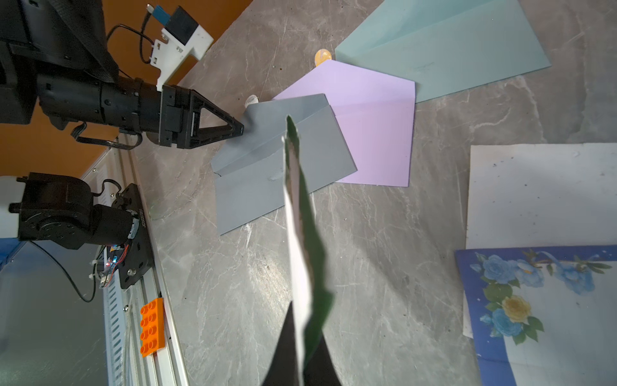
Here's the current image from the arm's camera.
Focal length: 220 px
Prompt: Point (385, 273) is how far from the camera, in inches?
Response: 8.7 in

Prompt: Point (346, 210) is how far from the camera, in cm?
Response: 26.1 cm

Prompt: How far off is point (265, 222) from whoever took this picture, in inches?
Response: 11.9 in

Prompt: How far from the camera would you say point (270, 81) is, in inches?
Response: 15.8 in

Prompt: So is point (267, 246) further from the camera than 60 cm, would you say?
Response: nope

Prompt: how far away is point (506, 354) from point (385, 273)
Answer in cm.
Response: 10.0 cm

